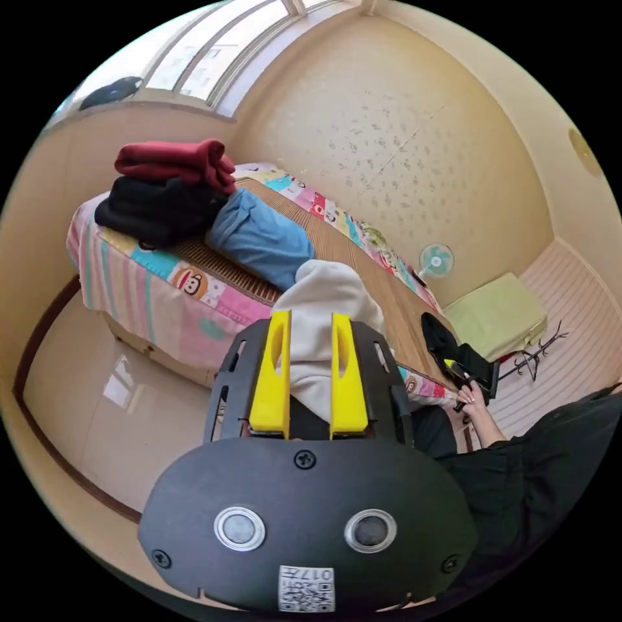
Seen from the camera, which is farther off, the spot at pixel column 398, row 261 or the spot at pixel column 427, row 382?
spot at pixel column 398, row 261
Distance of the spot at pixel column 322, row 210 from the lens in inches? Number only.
45
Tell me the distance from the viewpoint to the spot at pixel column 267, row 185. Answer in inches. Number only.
34
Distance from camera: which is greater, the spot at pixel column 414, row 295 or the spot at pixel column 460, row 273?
spot at pixel column 460, row 273
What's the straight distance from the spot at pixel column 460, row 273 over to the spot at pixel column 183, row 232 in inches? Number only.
101
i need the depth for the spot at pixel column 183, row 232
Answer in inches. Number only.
11
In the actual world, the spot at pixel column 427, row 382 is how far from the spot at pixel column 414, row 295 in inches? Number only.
32
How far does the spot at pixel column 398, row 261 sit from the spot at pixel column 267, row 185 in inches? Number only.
51
